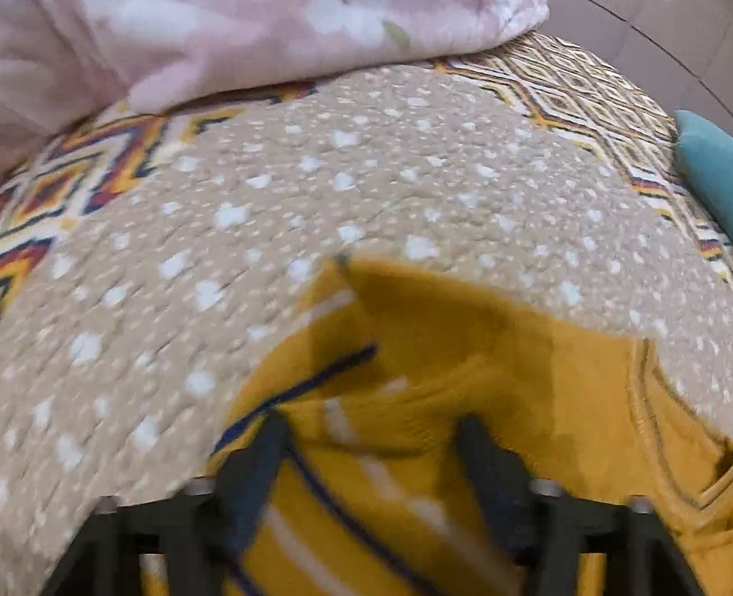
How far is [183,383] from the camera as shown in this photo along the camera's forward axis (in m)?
0.12

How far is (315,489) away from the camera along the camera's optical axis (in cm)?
9.7

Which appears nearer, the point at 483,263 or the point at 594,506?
the point at 594,506

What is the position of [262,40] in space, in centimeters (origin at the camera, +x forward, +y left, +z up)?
(18.9, 7.4, 18.8)

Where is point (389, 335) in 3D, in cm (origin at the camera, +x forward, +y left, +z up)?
(12.0, -0.8, -1.3)

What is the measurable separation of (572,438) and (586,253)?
0.13 metres

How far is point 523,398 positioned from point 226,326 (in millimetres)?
120

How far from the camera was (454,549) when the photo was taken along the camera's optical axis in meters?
0.09

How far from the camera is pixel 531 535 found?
2.19 inches

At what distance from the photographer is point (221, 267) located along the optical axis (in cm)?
14.3

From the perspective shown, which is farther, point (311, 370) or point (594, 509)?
point (311, 370)

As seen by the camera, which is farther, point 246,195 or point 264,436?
point 246,195

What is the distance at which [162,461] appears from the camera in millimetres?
100

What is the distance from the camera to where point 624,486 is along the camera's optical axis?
0.344 ft

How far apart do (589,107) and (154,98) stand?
563 mm

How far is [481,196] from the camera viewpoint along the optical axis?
0.646 feet

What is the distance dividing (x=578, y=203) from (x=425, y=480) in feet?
0.75
